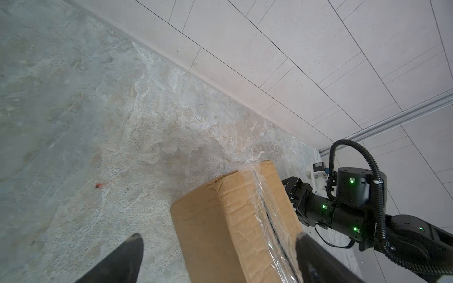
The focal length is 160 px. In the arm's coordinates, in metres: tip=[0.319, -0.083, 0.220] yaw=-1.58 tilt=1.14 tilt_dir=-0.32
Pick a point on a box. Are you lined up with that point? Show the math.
Box: at (238, 226)
Spot straight below the gripper: (139, 255)
Gap right in the image ≈ 0.065 m
Gap up in the image ≈ 0.022 m
Image right, in the arm's axes = (cos(yaw), sin(yaw)) = (cos(-1.58), sin(-1.58)) = (-0.009, -1.000)
Image up, in the arm's axes = (-sin(yaw), cos(yaw)) = (1.000, -0.009)
Move = gap right × image right + gap up × image up = 0.065 × (-0.009, -1.000) + 0.022 × (1.000, -0.009) = (0.021, -0.065) m
Target = tip + move = (0.319, -0.083) + (0.021, -0.065) = (0.340, -0.148) m
Length of the move = √(0.021² + (-0.065)²) = 0.068 m
Lined up (within 0.02 m)? 0.068 ≥ 0.02, so no
